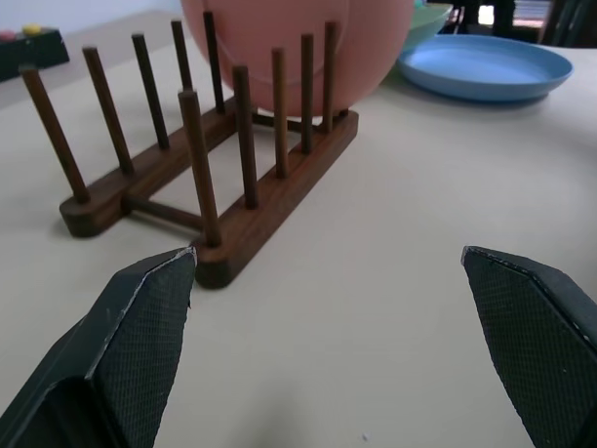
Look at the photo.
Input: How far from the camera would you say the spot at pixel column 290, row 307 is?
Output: Roughly 19.1 cm
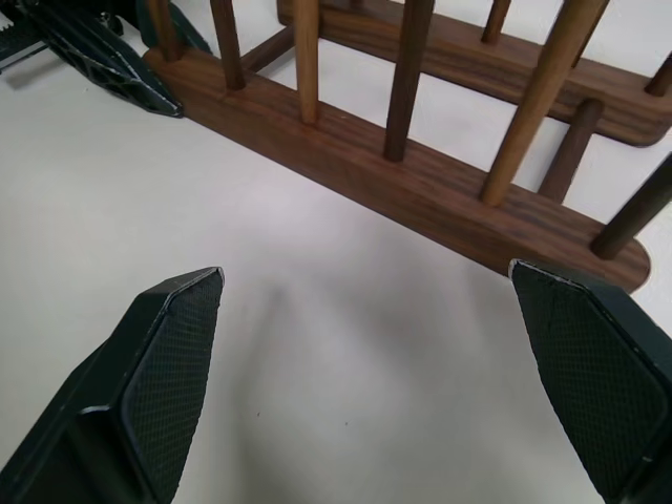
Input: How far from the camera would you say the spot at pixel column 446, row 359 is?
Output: Roughly 12.7 cm
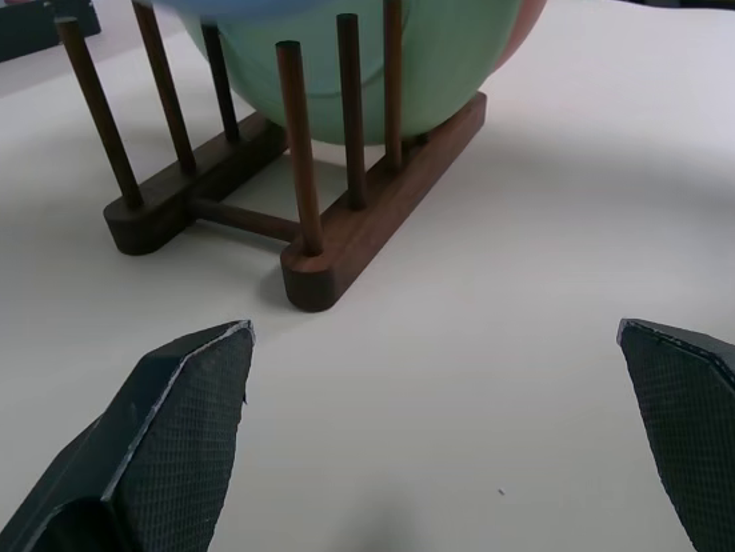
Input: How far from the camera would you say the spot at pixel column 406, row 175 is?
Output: Roughly 26.8 cm
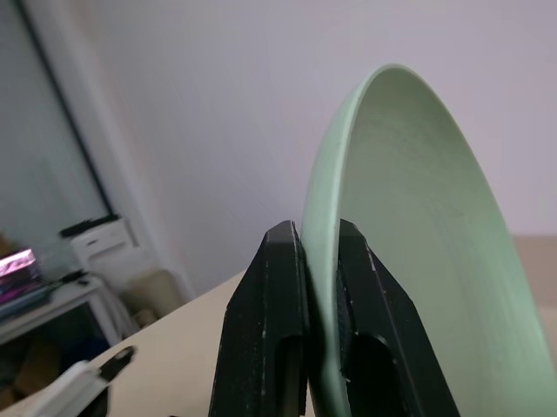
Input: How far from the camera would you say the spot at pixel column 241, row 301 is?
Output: Roughly 6.4 cm
